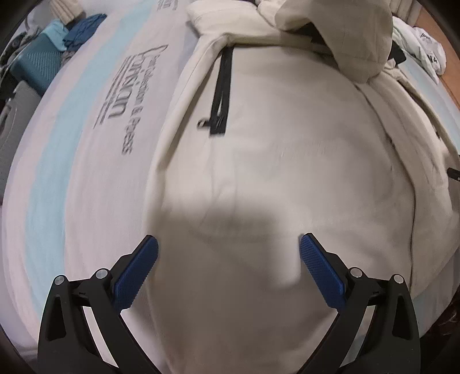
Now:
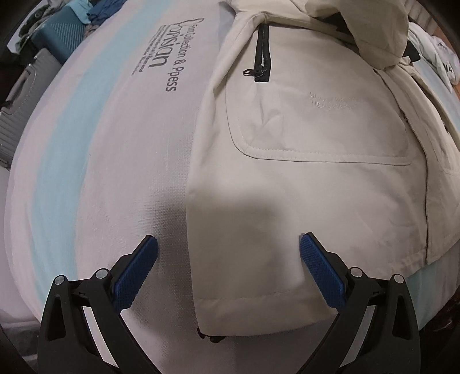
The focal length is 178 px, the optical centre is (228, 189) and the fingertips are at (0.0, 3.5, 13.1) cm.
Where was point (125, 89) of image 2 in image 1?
[87, 148]
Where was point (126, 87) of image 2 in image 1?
[88, 144]
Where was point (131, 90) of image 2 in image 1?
[92, 150]
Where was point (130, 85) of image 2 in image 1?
[92, 143]
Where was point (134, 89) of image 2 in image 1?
[94, 148]
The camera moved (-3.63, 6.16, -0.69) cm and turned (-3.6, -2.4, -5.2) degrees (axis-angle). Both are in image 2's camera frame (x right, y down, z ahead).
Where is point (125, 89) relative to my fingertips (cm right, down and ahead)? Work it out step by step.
Match in image 1: (87, 148)
Lens distortion: too large to triangulate
Depth by eye: about 19.3 cm
Right of the camera: about -14.7 cm
Down from the camera: about -14.4 cm
Offset = (right, down, depth) - fingertips = (-14.7, -14.4, 19.3) - (0.0, 3.5, 13.1) = (-14.7, -17.9, 6.2) cm
If I closed now, would that point be between the fingertips? no
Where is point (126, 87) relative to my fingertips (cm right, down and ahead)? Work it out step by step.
Match in image 1: (88, 144)
Lens distortion: too large to triangulate
Depth by eye: about 19.4 cm
Right of the camera: about -14.8 cm
Down from the camera: about -14.8 cm
Offset = (right, down, depth) - fingertips = (-14.8, -14.8, 19.4) - (0.0, 3.5, 13.1) = (-14.8, -18.3, 6.3) cm
If I closed now, would that point be between the fingertips? no
